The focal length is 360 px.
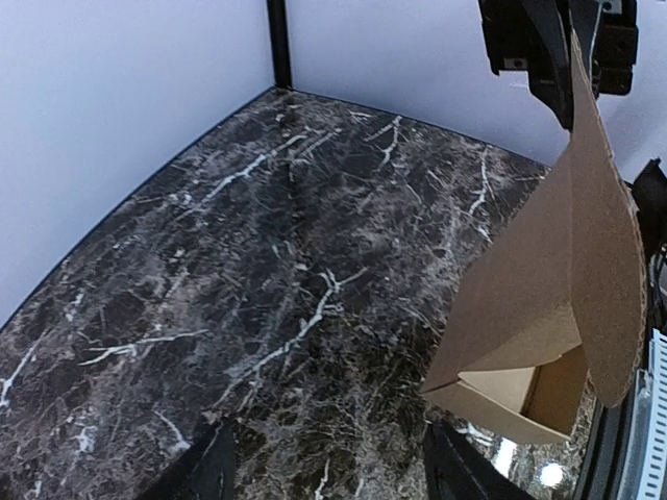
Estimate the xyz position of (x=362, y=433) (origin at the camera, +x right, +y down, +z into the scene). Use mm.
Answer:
(34, 167, 298)

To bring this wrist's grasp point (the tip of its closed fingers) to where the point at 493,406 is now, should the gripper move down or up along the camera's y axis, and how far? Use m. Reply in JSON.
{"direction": "down", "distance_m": 0.045}

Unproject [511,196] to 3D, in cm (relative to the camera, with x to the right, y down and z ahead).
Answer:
(28.4, -8.4, 49.2)

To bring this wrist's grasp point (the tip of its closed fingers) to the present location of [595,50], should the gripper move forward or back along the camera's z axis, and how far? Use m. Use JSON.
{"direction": "forward", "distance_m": 0.032}

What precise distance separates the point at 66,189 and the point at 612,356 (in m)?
0.603

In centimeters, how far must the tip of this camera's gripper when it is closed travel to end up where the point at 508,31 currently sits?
22.9

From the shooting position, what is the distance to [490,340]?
16.9 centimetres

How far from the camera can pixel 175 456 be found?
283 mm

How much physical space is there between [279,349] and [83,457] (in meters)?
0.251

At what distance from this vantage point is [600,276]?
7.4cm

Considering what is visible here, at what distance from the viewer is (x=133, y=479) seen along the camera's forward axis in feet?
0.865

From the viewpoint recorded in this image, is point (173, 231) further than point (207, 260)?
Yes

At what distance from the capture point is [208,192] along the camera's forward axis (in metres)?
0.515

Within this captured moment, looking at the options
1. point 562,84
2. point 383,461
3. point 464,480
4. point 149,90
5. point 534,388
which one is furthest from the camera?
point 149,90

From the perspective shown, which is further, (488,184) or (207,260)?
(488,184)

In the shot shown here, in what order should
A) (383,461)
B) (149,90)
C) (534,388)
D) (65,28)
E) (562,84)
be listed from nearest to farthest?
(562,84), (534,388), (383,461), (65,28), (149,90)

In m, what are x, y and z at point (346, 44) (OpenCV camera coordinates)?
(0.045, -0.433, 0.661)

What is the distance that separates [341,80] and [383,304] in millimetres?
560

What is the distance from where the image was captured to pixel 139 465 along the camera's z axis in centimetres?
27.4

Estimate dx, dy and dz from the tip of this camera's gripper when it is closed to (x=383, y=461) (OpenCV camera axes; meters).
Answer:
(0.050, 0.134, 0.188)

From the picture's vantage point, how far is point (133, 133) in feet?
1.685

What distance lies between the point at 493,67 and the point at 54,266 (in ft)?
2.008

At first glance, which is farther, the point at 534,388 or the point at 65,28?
the point at 65,28

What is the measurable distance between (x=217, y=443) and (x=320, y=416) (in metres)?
0.260

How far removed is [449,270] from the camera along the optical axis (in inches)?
16.19

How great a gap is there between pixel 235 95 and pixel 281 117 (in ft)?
0.446

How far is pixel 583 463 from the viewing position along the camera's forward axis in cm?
25.0
